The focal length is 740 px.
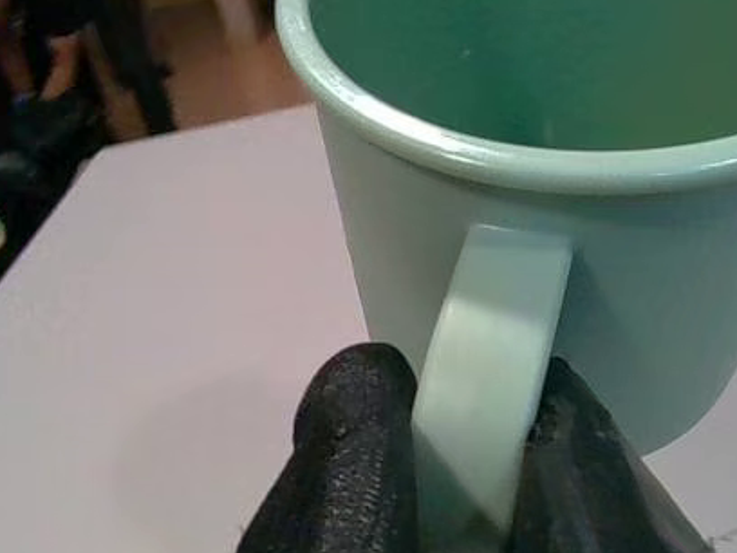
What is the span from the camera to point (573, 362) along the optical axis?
0.10 metres

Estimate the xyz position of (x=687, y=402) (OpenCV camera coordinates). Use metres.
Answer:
(0.052, 0.020, 0.117)

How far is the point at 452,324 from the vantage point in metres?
0.08

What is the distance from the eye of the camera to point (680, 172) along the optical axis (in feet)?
0.23

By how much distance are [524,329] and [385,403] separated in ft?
0.05

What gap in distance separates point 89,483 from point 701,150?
26.6cm

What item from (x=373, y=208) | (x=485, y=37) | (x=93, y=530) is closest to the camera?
(x=373, y=208)

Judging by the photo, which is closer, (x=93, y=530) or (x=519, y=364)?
(x=519, y=364)

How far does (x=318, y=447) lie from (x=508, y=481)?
1.9 cm

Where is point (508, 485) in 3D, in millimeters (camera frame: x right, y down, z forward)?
(14, 21, 72)

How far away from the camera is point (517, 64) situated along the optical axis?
151mm

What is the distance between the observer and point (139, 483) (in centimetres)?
27.4

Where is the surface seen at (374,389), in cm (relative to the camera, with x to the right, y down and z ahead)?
(0.1, 1.2, 7.8)

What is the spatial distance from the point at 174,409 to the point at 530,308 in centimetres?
25.5

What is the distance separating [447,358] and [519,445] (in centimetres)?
1.2

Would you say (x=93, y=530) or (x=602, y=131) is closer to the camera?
(x=602, y=131)

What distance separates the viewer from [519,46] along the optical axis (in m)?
0.15

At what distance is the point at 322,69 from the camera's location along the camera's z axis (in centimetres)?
9.0

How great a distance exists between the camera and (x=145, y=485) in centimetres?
27.2

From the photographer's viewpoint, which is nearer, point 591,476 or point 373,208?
point 591,476

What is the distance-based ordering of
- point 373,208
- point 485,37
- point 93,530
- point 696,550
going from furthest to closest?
1. point 93,530
2. point 485,37
3. point 373,208
4. point 696,550

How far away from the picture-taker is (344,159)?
9.5 centimetres

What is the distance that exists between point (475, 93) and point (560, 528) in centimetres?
11.1
